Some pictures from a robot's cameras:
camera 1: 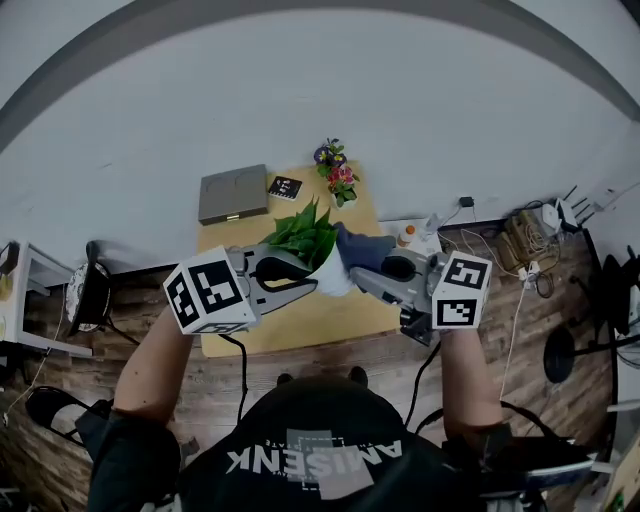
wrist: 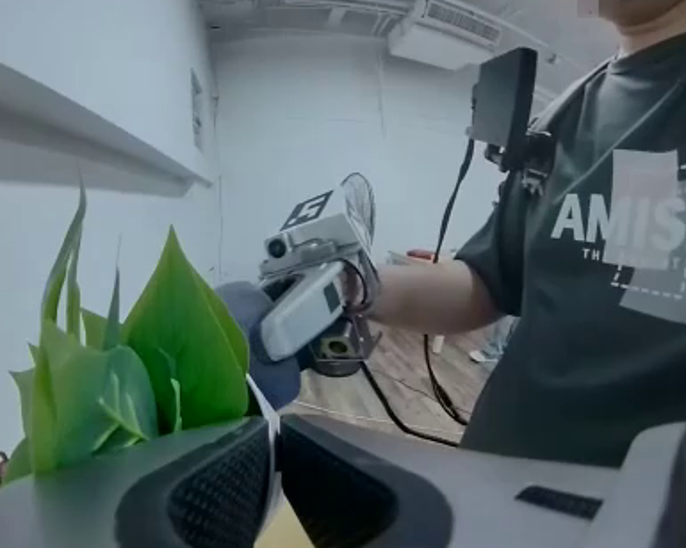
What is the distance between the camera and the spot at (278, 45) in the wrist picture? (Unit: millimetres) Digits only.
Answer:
2340
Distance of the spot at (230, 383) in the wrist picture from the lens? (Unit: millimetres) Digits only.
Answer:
94
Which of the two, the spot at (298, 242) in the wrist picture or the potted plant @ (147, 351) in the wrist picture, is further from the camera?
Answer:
spot at (298, 242) in the wrist picture
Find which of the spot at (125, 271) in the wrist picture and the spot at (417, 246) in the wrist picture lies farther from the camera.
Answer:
spot at (417, 246) in the wrist picture
